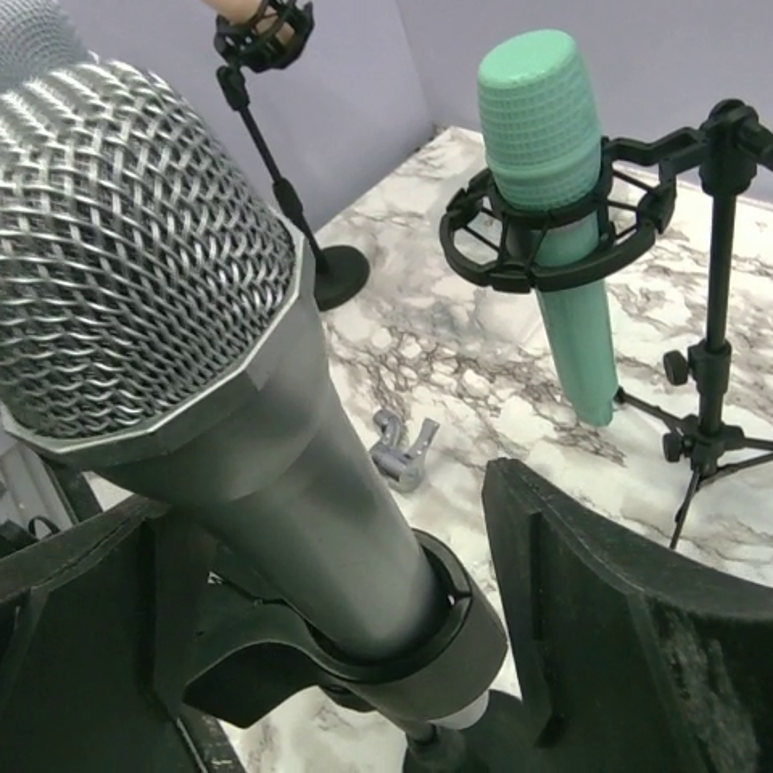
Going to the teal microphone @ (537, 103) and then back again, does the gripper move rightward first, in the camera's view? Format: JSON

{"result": "yes"}

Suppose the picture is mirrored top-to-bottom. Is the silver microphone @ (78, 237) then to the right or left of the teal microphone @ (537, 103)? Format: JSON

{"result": "left"}

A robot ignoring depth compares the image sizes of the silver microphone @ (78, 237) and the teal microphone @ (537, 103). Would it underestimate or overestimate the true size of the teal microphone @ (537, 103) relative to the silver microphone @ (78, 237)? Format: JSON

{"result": "underestimate"}

